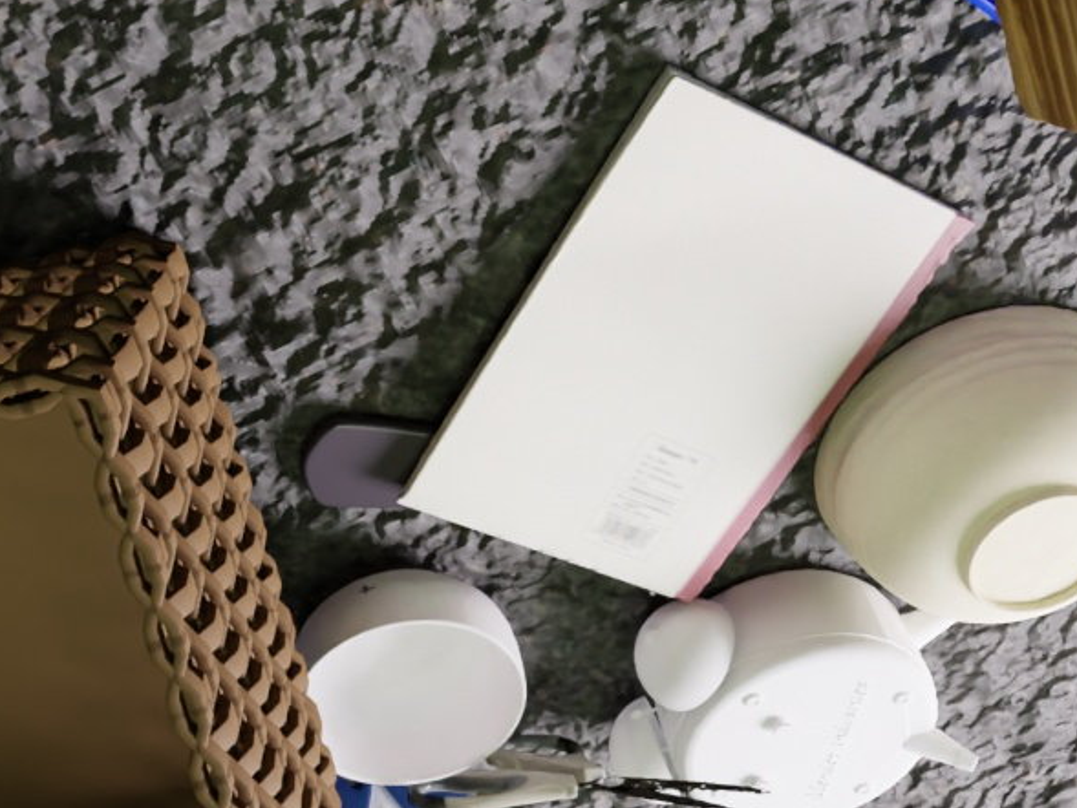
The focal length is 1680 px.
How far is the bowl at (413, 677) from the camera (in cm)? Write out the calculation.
Edge pixels: (306, 673), (525, 673)
Actual span ≈ 9.7 cm
Span in the image = 525 − 306 = 219 px
Depth = focal length × actual span / span in the image = 1680 × 9.7 / 219 = 74.4 cm
